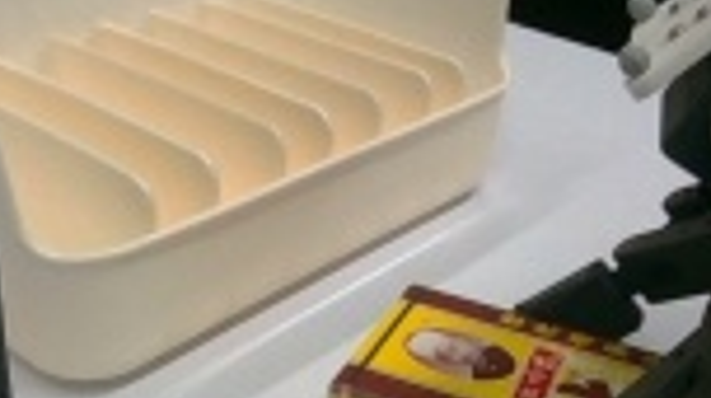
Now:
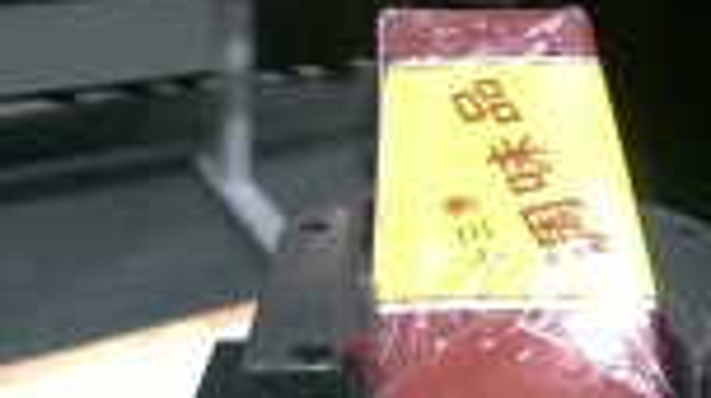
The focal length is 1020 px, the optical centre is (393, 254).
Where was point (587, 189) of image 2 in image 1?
moved
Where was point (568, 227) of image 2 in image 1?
moved
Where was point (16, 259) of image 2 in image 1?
out of view
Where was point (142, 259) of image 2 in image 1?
out of view
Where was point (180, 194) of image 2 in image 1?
out of view
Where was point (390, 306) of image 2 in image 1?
moved
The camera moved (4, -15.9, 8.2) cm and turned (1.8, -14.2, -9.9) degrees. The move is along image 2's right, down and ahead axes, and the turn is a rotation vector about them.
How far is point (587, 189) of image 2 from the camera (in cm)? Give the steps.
In image 1: it moved, so can't triangulate
Depth by eye: about 8.3 cm
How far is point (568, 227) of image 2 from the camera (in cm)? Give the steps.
In image 1: it moved, so can't triangulate
Depth by eye: about 8.0 cm
